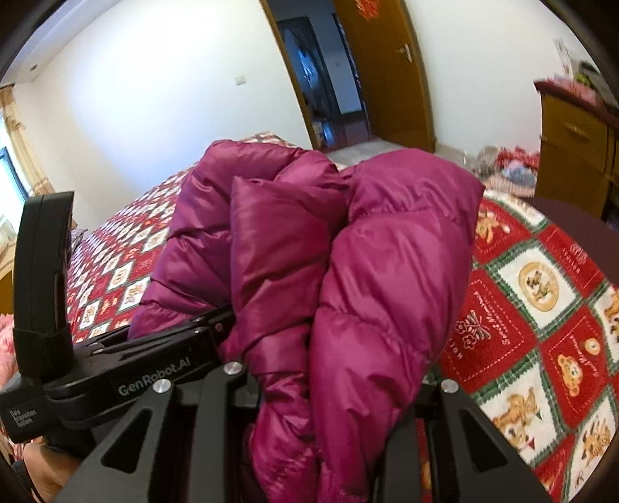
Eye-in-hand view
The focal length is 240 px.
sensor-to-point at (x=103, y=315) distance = 0.36 metres
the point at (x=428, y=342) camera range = 0.06 metres
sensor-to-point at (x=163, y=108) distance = 1.48 metres
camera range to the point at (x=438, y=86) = 1.22 metres
